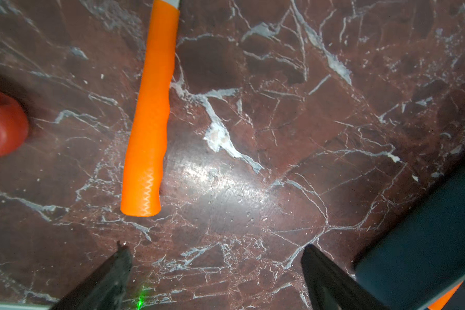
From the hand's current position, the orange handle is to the left.
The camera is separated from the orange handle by 123 mm.
